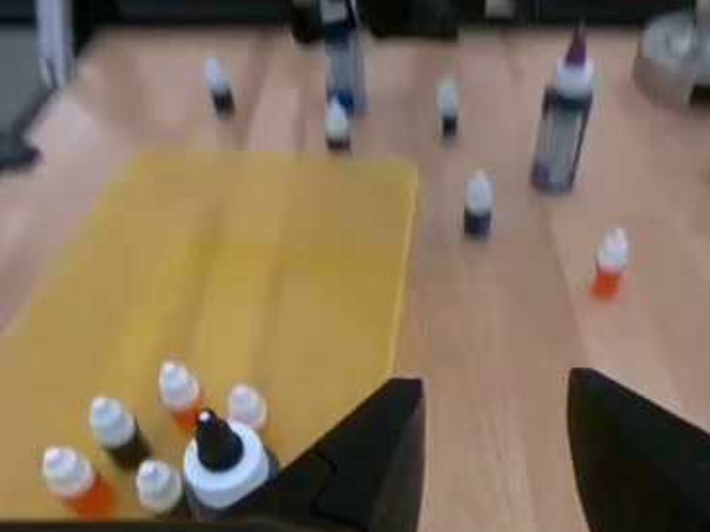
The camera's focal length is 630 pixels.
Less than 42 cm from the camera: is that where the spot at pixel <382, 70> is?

No

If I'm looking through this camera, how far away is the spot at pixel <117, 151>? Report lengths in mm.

537 mm

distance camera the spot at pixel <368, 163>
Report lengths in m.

0.39 m

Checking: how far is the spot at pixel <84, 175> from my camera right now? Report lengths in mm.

515 mm

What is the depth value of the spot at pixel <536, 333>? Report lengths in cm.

37 cm

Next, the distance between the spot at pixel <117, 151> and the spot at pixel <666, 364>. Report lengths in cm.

45 cm

